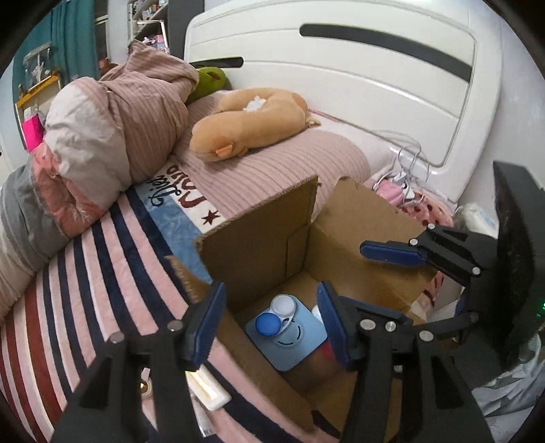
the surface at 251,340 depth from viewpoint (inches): 9
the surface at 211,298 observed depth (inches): 4
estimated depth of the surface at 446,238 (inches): 5
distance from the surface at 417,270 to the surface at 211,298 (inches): 7
